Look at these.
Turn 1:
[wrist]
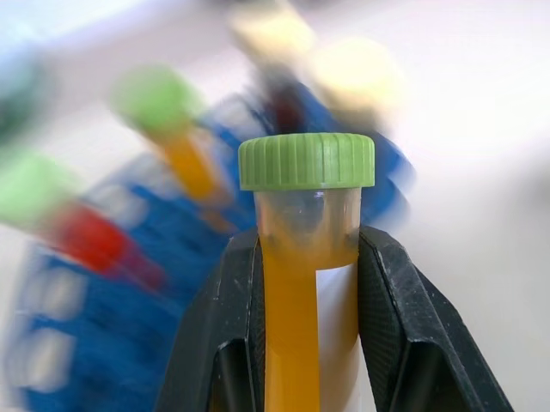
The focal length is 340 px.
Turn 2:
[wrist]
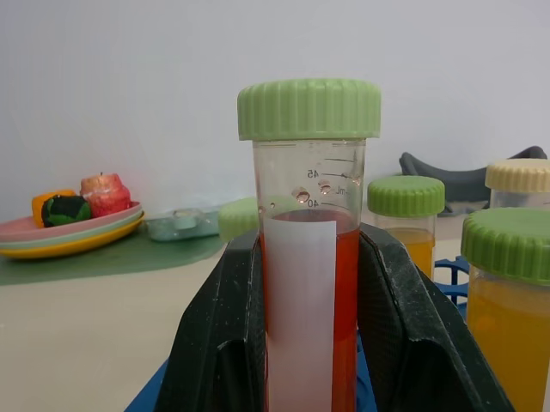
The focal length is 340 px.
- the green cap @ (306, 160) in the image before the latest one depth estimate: 2.9 inches.
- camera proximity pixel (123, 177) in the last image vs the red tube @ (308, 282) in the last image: The red tube @ (308, 282) in the last image.
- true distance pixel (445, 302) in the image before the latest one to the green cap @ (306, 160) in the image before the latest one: 1.5 inches.
